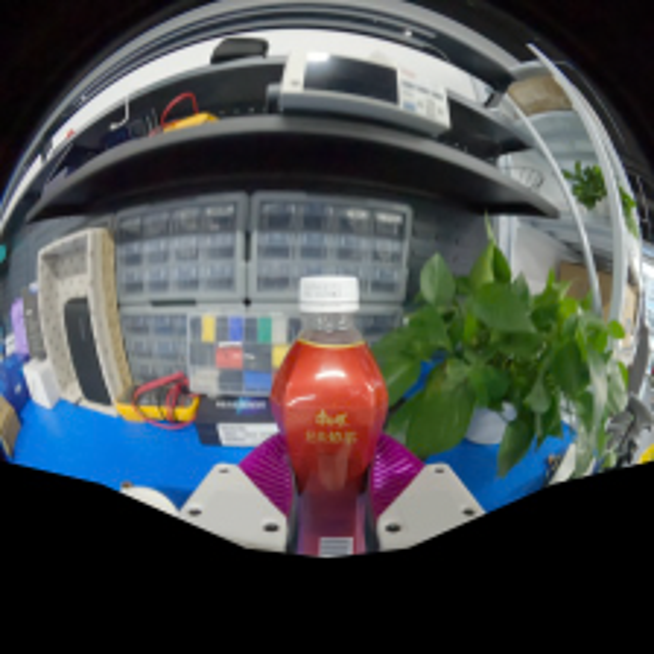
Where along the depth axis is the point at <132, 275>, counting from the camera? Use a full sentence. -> Relative to the camera, the point at <132, 275> sits at a depth of 36.5 cm.
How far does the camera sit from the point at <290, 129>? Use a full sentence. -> The estimated depth of the point at <290, 129> from the camera is 23.3 cm.
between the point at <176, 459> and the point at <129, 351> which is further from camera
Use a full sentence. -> Of the point at <176, 459> and the point at <129, 351>, the one with the larger depth is the point at <129, 351>.
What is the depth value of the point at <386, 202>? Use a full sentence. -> The z-distance from the camera to the point at <386, 202> is 40.3 cm.
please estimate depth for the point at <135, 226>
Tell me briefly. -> The depth of the point at <135, 226> is 33.6 cm.
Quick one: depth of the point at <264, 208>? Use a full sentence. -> Relative to the camera, the point at <264, 208> sits at a depth of 37.5 cm.
